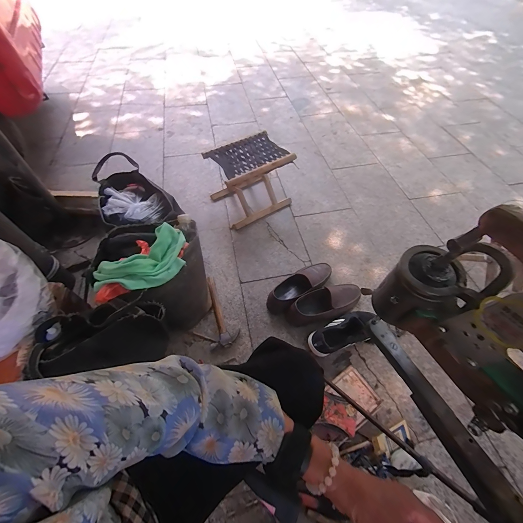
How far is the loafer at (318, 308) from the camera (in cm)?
87.4
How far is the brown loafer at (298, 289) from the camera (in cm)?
91.6
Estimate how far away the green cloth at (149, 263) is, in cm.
68.1
